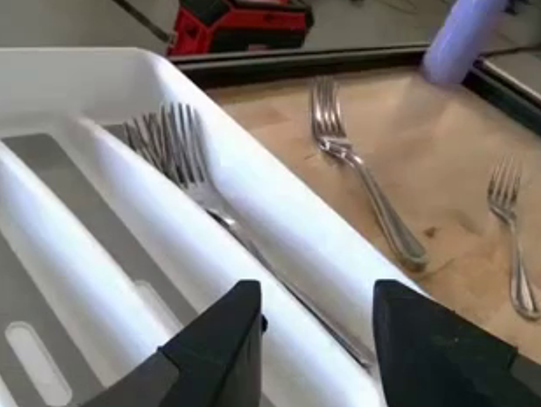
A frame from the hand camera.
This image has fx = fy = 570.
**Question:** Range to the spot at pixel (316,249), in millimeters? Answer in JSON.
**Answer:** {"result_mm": 290}

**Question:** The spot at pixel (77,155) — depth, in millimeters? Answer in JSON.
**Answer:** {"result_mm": 336}

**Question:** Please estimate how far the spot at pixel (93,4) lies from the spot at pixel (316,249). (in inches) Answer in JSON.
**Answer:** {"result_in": 108.5}

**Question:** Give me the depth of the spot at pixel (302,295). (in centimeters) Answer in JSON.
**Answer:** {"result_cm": 29.3}

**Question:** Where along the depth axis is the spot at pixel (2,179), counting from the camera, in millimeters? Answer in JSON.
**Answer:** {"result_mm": 289}

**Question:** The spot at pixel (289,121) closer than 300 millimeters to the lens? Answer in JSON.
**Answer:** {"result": false}

